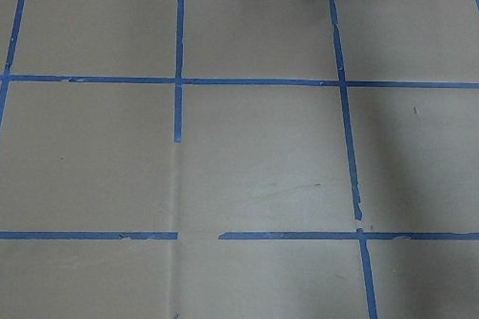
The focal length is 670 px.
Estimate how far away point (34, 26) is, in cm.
100.4
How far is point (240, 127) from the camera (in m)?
0.936
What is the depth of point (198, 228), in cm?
86.0
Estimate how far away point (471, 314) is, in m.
0.824
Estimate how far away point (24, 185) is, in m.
0.878
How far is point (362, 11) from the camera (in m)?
1.050
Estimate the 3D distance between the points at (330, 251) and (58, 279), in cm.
34.0
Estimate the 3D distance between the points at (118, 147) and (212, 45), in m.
0.216
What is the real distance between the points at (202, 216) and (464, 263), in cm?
34.1
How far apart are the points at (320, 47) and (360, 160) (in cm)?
19.9
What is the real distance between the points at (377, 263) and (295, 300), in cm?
11.7
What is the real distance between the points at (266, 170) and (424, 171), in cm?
21.7
